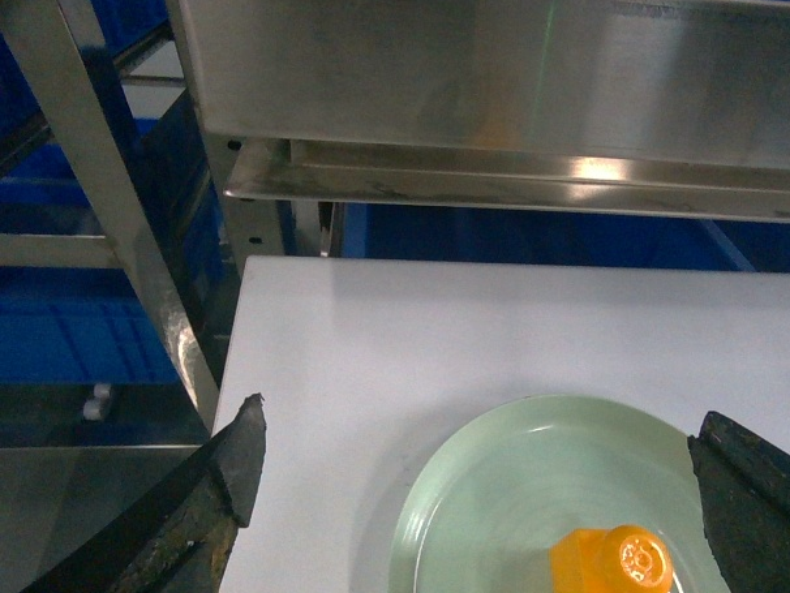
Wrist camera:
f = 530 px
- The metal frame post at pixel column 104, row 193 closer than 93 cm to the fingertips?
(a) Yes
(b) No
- (a) Yes
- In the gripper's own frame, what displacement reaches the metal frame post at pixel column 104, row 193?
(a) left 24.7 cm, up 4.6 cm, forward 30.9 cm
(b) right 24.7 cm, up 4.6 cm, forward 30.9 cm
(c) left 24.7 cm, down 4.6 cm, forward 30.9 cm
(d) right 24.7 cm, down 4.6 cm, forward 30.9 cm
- (c) left 24.7 cm, down 4.6 cm, forward 30.9 cm
